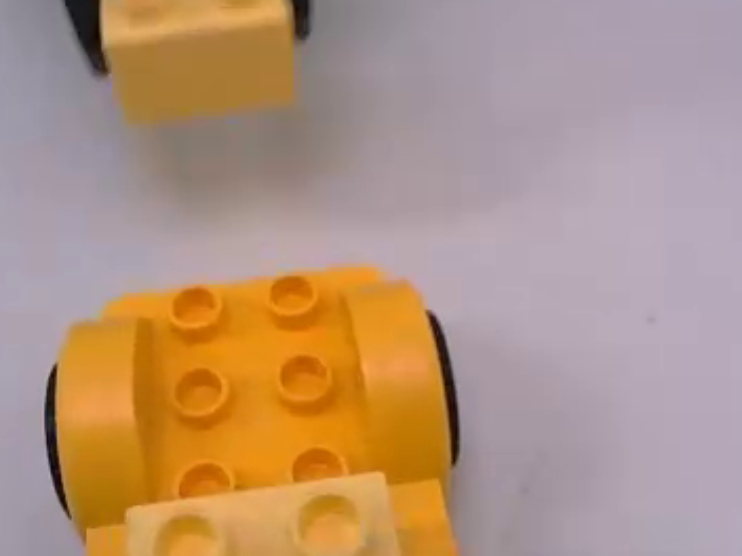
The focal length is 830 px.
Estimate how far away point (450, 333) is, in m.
0.162
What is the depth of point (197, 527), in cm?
9.8
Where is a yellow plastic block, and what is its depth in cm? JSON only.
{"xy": [197, 17], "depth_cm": 14.3}
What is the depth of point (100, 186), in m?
0.190
